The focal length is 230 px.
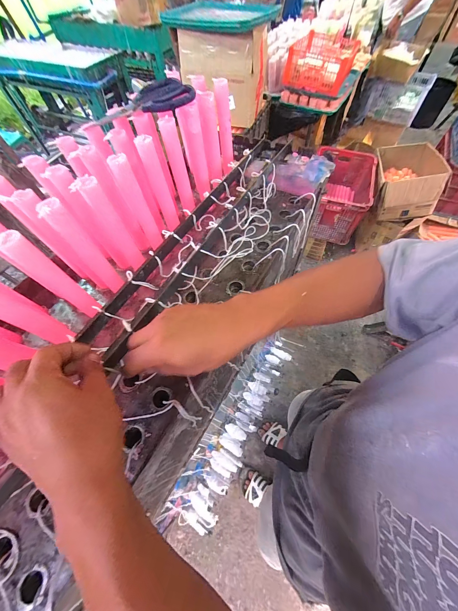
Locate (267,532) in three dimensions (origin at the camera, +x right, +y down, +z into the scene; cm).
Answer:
(9.4, 55.3, 56.3)

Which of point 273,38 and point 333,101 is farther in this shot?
point 273,38

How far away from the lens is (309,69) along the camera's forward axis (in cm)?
133.9

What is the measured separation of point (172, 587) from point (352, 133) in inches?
114.49

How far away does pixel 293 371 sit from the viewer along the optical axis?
138.8cm

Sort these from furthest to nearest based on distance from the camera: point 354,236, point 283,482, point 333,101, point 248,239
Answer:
point 354,236 > point 333,101 > point 283,482 > point 248,239

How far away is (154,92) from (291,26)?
2.52m

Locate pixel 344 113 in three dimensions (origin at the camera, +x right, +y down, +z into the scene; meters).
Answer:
(1.013, -1.680, 2.014)

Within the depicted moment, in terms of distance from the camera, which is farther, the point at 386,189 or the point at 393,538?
the point at 386,189

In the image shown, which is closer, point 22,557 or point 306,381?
point 22,557

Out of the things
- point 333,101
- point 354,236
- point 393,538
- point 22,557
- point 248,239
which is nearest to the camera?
point 393,538

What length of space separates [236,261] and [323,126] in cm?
264.1

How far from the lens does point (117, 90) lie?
2.06m

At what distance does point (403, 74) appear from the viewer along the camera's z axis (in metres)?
1.84

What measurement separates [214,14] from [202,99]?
4.143ft

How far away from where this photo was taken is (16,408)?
0.18 metres

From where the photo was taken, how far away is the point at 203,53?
111.8cm

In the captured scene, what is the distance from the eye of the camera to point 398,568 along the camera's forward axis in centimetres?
17.7

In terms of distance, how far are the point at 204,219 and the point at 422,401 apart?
439 mm

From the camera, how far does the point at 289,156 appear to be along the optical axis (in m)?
0.47

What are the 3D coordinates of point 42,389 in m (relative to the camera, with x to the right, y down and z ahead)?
(-0.146, 0.066, 0.181)

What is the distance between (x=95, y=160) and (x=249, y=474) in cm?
132.3

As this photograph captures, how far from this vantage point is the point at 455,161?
1.29 meters
